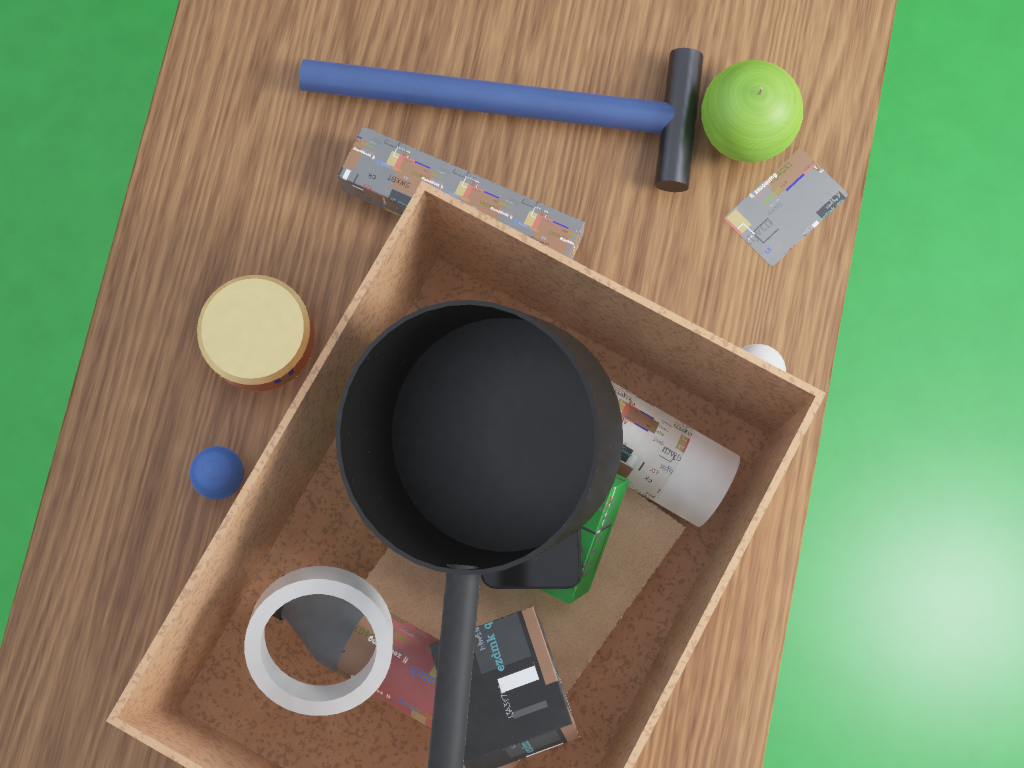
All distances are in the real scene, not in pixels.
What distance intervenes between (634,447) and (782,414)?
0.352ft

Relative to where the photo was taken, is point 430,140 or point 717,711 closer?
point 717,711

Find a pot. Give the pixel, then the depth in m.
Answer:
(474,460), 0.975 m

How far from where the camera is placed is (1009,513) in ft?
6.392

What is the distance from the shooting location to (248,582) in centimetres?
105.7

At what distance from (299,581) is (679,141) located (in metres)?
0.452

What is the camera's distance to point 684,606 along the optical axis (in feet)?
3.425

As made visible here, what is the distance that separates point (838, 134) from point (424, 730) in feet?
1.848

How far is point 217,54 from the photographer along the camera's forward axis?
1.151 m

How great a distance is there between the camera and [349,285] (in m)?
1.114

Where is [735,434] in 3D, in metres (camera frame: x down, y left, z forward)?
(0.038, -0.170, 1.088)

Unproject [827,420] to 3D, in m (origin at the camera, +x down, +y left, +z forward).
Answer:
(0.050, -0.436, 1.973)

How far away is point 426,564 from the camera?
88.7 cm

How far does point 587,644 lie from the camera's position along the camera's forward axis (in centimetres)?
102.9

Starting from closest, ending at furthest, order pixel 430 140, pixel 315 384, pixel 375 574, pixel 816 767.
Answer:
1. pixel 315 384
2. pixel 375 574
3. pixel 430 140
4. pixel 816 767

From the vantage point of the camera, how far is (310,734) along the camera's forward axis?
104.8cm

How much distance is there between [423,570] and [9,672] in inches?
12.55

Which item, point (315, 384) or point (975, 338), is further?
point (975, 338)

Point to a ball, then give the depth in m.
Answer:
(216, 472), 1.048 m
